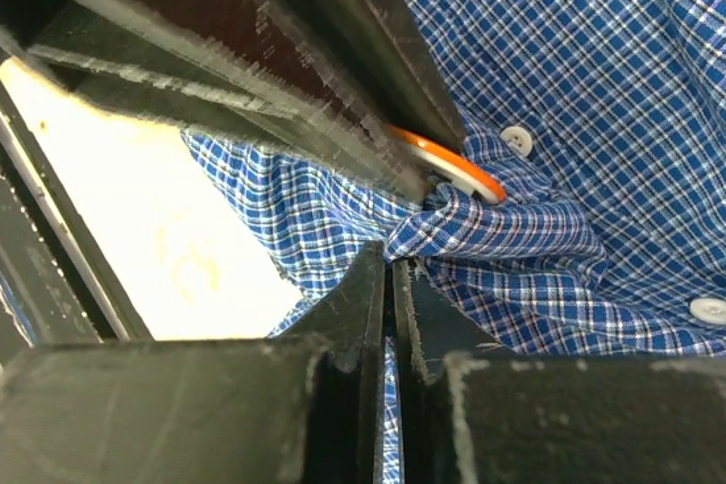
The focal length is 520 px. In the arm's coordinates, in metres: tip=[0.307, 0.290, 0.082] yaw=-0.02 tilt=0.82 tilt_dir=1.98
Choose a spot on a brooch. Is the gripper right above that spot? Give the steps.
Brooch: at (459, 162)
Where the gripper would land: (455, 215)
Gap right in the image ≈ 0.026 m
Gap up in the image ≈ 0.030 m
Image right, in the arm's axes = (cos(yaw), sin(yaw)) = (cos(-0.02), sin(-0.02)) = (1.000, -0.020)
Image up, in the arm's axes = (-sin(yaw), cos(yaw)) = (0.020, 1.000)
Move = gap right × image right + gap up × image up = 0.026 × (1.000, -0.020) + 0.030 × (0.020, 1.000) = (0.027, 0.029) m
Goal = tip + move = (0.307, 0.290) + (0.027, 0.029) = (0.334, 0.319) m
Length of the move = √(0.027² + 0.029²) = 0.040 m
Lined up (within 0.02 m)? 0.040 ≥ 0.02, so no
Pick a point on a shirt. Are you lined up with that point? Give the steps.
Shirt: at (596, 37)
Where the gripper would land: (455, 215)
Gap right in the image ≈ 0.049 m
Gap up in the image ≈ 0.066 m
Image right, in the arm's axes = (cos(yaw), sin(yaw)) = (cos(-0.02), sin(-0.02)) = (1.000, -0.020)
Image up, in the arm's axes = (-sin(yaw), cos(yaw)) = (0.020, 1.000)
Move = gap right × image right + gap up × image up = 0.049 × (1.000, -0.020) + 0.066 × (0.020, 1.000) = (0.050, 0.065) m
Goal = tip + move = (0.307, 0.290) + (0.050, 0.065) = (0.357, 0.355) m
Length of the move = √(0.050² + 0.065²) = 0.082 m
Lined up (within 0.02 m)? 0.082 ≥ 0.02, so no
